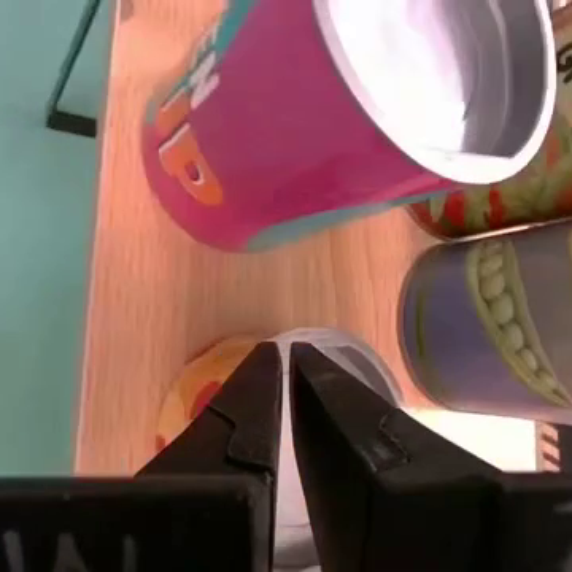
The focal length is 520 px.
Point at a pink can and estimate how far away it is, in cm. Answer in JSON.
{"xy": [328, 112], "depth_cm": 8.7}
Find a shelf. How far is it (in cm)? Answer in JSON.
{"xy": [139, 286], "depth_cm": 14.6}
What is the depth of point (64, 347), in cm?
27.3
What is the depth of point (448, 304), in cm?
17.5
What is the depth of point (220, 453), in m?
0.063
